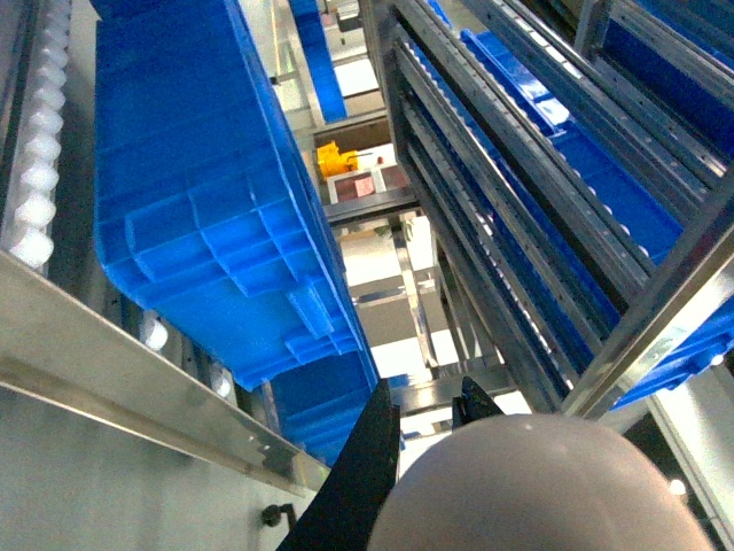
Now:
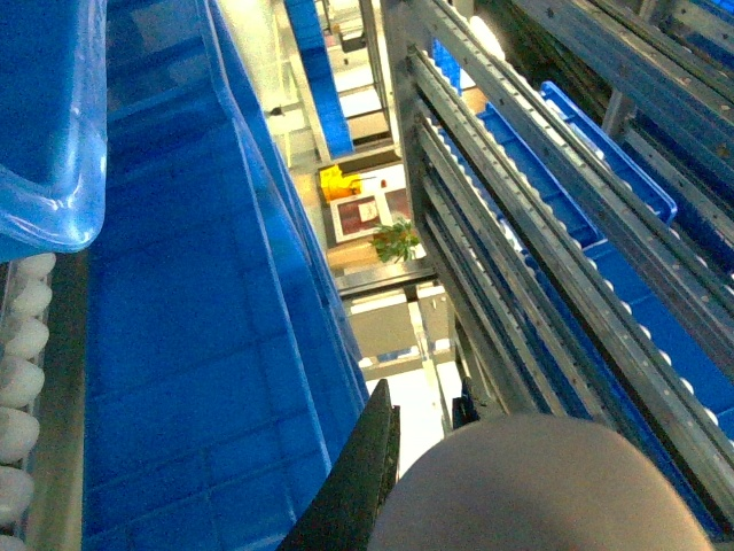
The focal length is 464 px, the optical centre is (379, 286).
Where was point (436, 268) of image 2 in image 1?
[417, 194]
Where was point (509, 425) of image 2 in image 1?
on the gripper
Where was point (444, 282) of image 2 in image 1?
[424, 207]
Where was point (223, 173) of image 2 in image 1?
[210, 13]
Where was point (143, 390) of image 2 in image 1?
[141, 145]
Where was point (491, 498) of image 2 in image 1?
on the gripper
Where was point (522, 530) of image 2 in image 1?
on the gripper
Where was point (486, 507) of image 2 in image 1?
on the gripper
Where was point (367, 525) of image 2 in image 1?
on the gripper
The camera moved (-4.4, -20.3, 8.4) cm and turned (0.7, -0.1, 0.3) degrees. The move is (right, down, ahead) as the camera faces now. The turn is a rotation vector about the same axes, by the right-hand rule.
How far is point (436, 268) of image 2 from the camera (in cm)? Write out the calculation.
Match in image 1: (417, 194)
Lens distortion: small
With the camera's turn undone = (417, 194) rotated by (-0.7, 0.1, -0.3) degrees = (417, 200)
Disparity in y = 200 − 268 = -68 px
Pixels from centre = 200 − 286 = -86 px
Depth = (focal length × move down − pixels from centre × move ahead) / disparity = (464 × (-20.3) − (-86) × 8.4) / (-68) = (-9419.2 − (-722.4)) / (-68) = -8696.8 / (-68) = 127.9 cm
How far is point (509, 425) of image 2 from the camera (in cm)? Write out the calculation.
Match in image 1: it moves with the camera, so can't triangulate
Depth ≈ 7.6 cm
